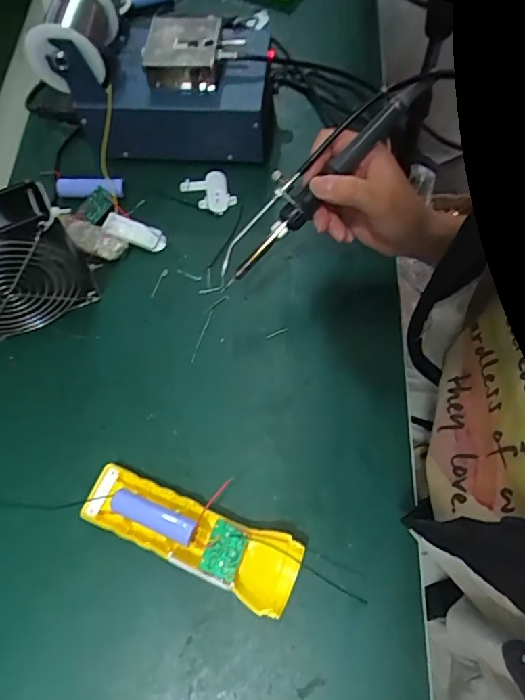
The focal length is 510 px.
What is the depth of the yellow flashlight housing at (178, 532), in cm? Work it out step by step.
Edge pixels: (93, 484), (294, 585)
Actual size across the line of sight: about 16.7 cm
Apparent size = sqrt((294 - 93)^2 + (585 - 484)^2) = 225 px
Distance from the camera = focal length * actual size / apparent size = 510 * 16.7 / 225 = 37.9 cm
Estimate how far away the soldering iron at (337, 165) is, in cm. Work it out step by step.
Edge pixels: (429, 74), (233, 279)
Actual size across the line of sight: about 20.8 cm
Apparent size = sqrt((429 - 233)^2 + (279 - 74)^2) = 284 px
Distance from the camera = focal length * actual size / apparent size = 510 * 20.8 / 284 = 37.4 cm
